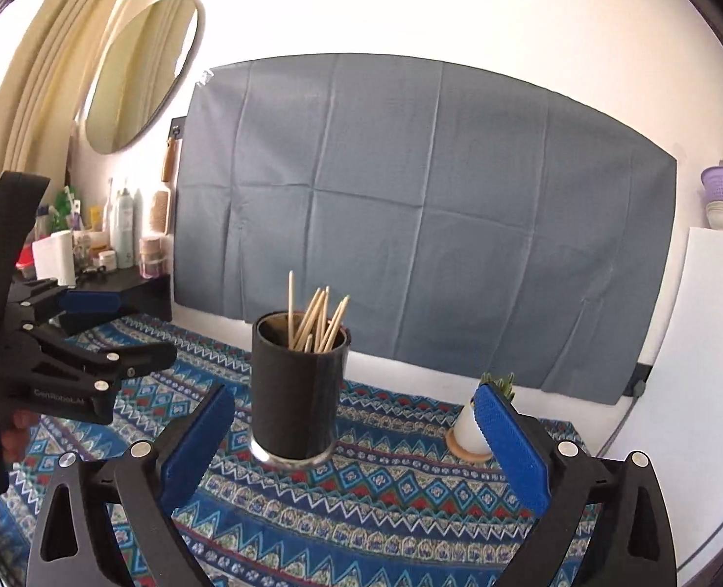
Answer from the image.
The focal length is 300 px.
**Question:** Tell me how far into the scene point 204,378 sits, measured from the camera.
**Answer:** approximately 43.3 cm

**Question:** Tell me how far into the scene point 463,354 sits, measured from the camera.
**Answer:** approximately 56.3 cm

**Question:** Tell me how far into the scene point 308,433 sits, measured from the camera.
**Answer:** approximately 30.4 cm

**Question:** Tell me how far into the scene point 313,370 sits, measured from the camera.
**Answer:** approximately 27.8 cm

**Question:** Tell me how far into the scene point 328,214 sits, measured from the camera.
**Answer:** approximately 55.0 cm

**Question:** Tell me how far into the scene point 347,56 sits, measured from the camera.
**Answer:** approximately 46.5 cm

